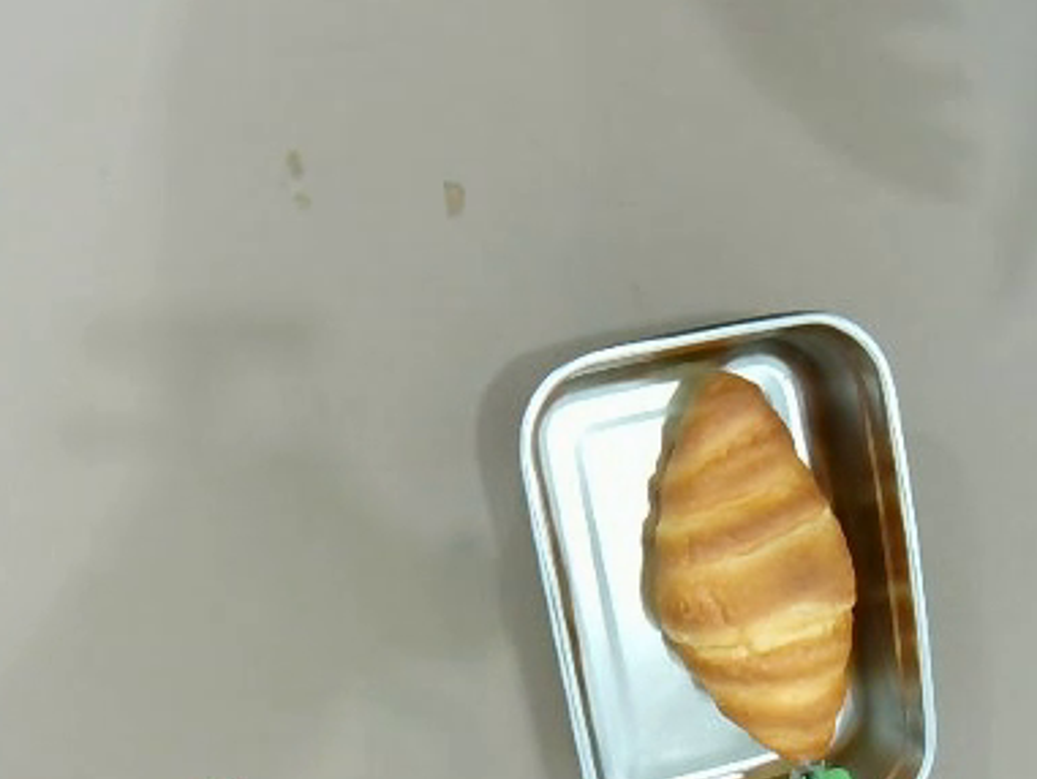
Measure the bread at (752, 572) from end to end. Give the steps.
Real size ≈ 12.4 cm
Edge pixels: (752, 385), (752, 734)
Size in pixels = 734 − 385 = 349 px
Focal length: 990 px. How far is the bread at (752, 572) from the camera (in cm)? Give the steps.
Distance = focal length × real size ÷ size in pixels = 990 × 12.4 ÷ 349 = 35.2 cm
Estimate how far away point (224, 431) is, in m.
0.35
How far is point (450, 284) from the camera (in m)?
0.34
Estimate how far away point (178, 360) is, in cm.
34.2
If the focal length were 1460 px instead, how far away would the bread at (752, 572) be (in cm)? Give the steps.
Distance = focal length × real size ÷ size in pixels = 1460 × 12.4 ÷ 349 = 51.9 cm
